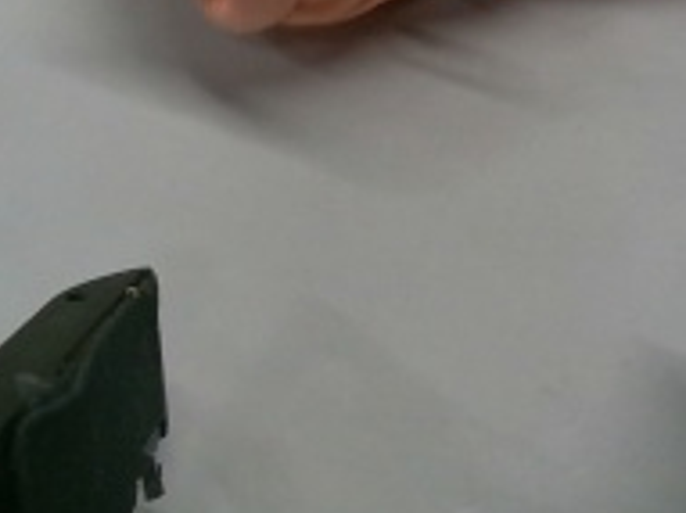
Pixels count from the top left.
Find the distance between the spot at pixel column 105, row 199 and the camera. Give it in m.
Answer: 0.140 m
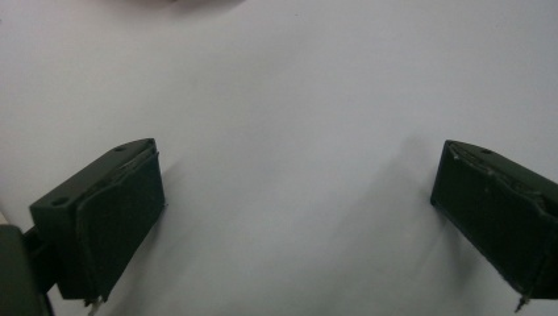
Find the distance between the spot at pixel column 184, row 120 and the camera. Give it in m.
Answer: 0.110 m
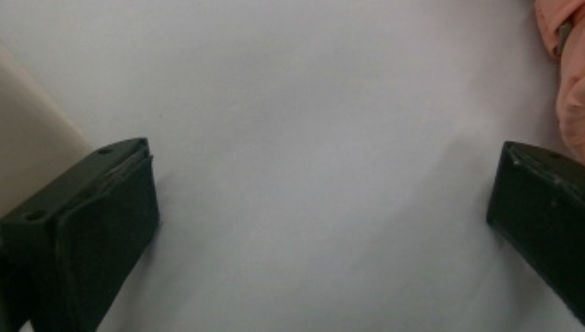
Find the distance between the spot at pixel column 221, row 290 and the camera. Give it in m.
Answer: 0.092 m
